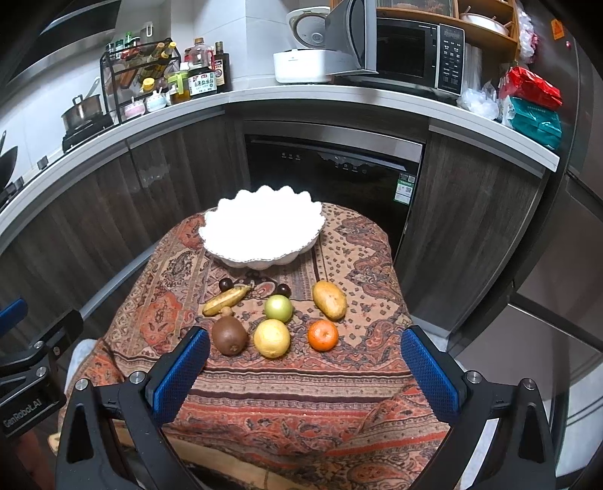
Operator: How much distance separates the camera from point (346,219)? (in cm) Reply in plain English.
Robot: It's 60.9 centimeters away.
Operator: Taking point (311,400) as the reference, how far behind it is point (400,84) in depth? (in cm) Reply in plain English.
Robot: 26.5 centimeters, approximately.
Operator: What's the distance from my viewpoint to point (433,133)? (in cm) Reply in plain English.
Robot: I'd estimate 42.1 centimeters.
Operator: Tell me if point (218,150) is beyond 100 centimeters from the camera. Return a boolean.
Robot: False
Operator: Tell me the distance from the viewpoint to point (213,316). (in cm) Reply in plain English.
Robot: I'd estimate 40.0 centimeters.
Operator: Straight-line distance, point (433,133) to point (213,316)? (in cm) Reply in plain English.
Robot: Around 61.4 centimeters, point to point.
